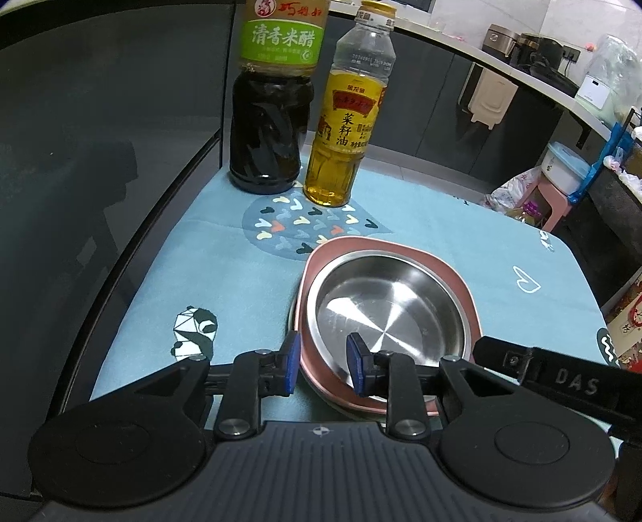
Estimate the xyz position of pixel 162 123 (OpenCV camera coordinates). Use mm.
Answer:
(-216, -198, 335)

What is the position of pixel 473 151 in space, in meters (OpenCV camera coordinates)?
(0.770, -0.592, 1.298)

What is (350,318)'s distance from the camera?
189mm

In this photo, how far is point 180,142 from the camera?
41.3 cm

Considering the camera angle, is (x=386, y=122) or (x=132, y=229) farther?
(x=386, y=122)

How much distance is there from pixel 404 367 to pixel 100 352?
0.346 metres

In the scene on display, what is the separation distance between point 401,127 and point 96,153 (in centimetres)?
133.4

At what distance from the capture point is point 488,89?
3.141 feet

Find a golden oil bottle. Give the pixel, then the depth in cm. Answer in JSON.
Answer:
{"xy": [344, 121], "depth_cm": 23.7}

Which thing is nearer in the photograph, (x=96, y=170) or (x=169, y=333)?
(x=169, y=333)

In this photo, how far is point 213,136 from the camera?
542 mm

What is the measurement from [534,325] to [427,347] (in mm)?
172

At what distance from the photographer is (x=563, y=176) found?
0.782 meters

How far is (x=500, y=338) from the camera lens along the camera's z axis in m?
0.238

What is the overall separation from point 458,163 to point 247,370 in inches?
62.21

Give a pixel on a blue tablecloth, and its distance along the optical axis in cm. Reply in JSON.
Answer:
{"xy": [224, 289], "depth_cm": 21.8}

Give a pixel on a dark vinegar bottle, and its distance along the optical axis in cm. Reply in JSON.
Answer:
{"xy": [267, 121], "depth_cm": 24.3}

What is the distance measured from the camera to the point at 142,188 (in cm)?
33.7

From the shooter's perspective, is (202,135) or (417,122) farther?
(417,122)

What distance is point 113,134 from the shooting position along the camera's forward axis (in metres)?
0.240
